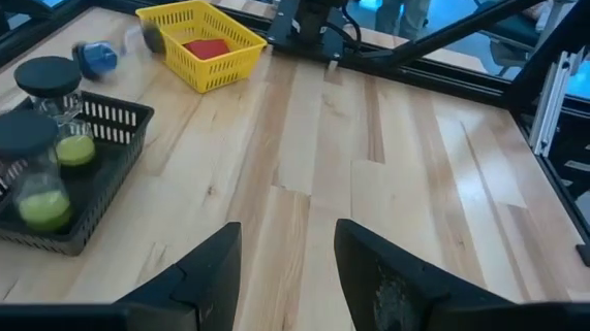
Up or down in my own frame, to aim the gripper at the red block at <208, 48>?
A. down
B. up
B. up

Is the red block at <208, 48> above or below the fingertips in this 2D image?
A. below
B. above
B. above

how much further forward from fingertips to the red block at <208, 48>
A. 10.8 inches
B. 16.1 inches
B. 16.1 inches

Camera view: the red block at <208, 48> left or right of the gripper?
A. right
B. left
B. left

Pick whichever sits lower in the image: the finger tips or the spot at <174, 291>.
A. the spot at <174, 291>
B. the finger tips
A. the spot at <174, 291>

